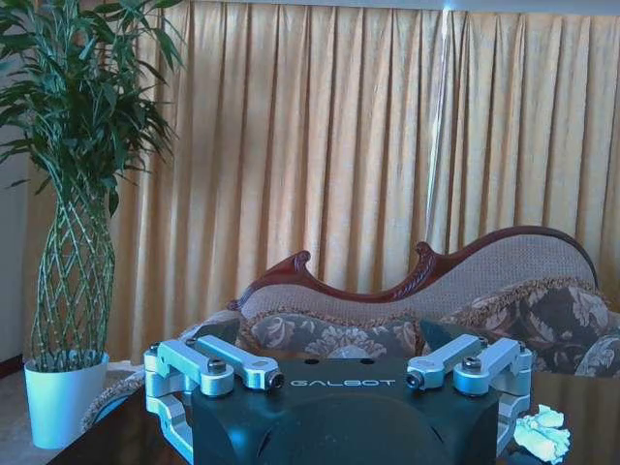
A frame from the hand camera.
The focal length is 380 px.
**Question:** Checking: how far is the spot at (246, 106) from my camera right now?
**Answer:** 7.6 ft

**Question:** I'd like to know the distance between the spot at (293, 56) and the spot at (53, 265).
**Answer:** 5.6 ft

**Question:** Depth to the spot at (327, 38), please.
**Answer:** 7.5 ft

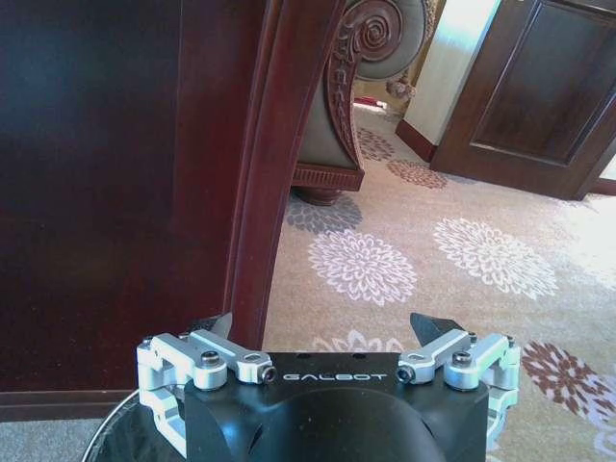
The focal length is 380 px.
**Question:** Checking: how far is the spot at (131, 129) from my camera right now?
**Answer:** 1.3 ft

**Question:** I'd like to know the distance between the spot at (356, 192) and the spot at (131, 129).
**Answer:** 3.7 ft

**Question:** Depth to the spot at (445, 144), please.
**Answer:** 6.0 ft

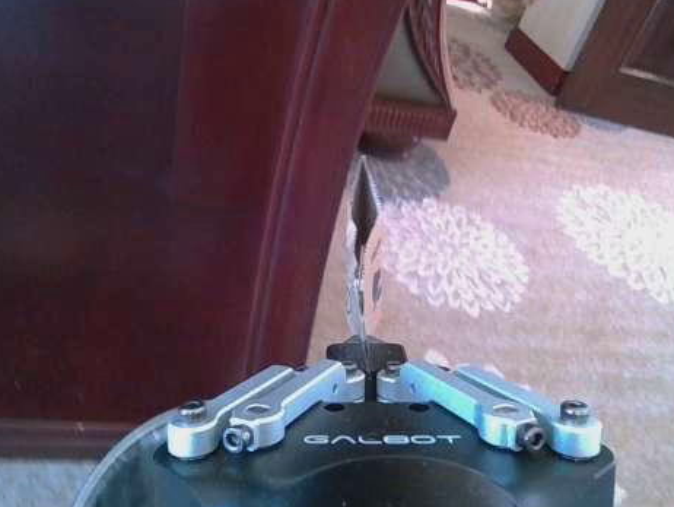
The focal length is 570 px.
**Question:** Checking: how far is the spot at (0, 449) from my camera right now?
**Answer:** 2.0 ft

**Question:** I'd like to know the distance between the spot at (504, 195) and the spot at (0, 449).
**Answer:** 3.6 ft

**Question:** Depth to the spot at (630, 108), please.
**Answer:** 6.0 ft

